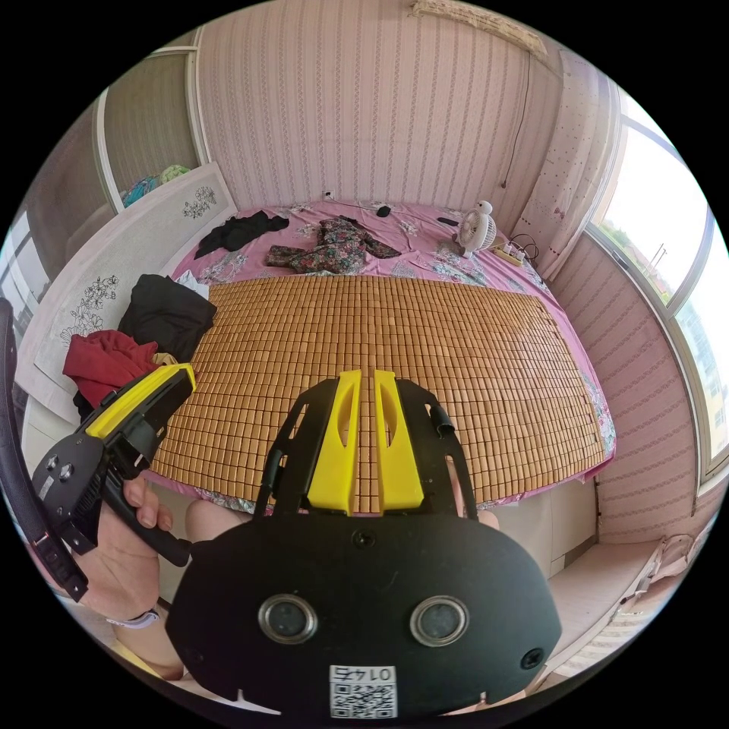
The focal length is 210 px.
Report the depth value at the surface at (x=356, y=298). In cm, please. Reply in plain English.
Seen from the camera, the surface at (x=356, y=298) lies at a depth of 75.0 cm.
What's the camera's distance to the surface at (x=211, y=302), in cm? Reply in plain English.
The camera's distance to the surface at (x=211, y=302) comes out to 74.8 cm.
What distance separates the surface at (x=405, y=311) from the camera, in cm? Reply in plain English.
The distance from the camera to the surface at (x=405, y=311) is 72.2 cm.
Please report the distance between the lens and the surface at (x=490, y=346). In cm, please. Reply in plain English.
Seen from the camera, the surface at (x=490, y=346) lies at a depth of 65.7 cm.
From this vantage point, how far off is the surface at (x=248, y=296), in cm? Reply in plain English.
The surface at (x=248, y=296) has a depth from the camera of 75.9 cm.
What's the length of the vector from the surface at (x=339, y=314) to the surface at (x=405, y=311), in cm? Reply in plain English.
The Euclidean distance from the surface at (x=339, y=314) to the surface at (x=405, y=311) measures 22.9 cm.
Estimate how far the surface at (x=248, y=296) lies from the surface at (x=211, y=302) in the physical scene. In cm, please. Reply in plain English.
Measured in 3D, the distance from the surface at (x=211, y=302) to the surface at (x=248, y=296) is 18.7 cm.
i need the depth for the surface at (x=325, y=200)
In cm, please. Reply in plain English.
The surface at (x=325, y=200) has a depth from the camera of 132.6 cm.
